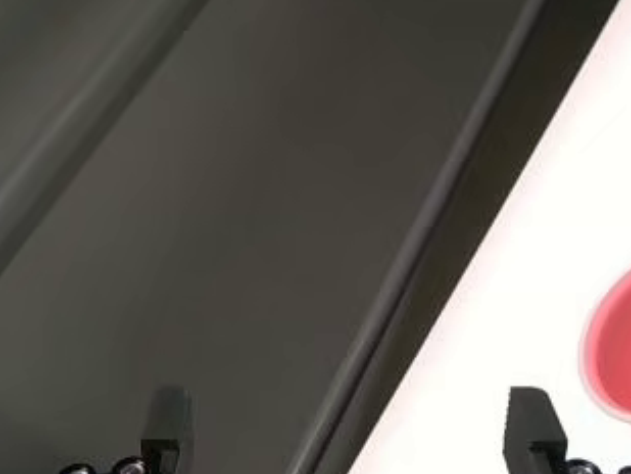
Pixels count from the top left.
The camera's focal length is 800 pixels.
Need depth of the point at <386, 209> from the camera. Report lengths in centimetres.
Maybe 108 centimetres.
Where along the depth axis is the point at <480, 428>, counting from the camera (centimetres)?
Around 41 centimetres.
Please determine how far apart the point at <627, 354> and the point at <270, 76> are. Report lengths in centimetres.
Looks like 80 centimetres.
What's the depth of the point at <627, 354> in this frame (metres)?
The depth is 0.27 metres.
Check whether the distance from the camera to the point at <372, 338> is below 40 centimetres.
Nope.
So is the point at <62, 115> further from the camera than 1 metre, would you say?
Nope.
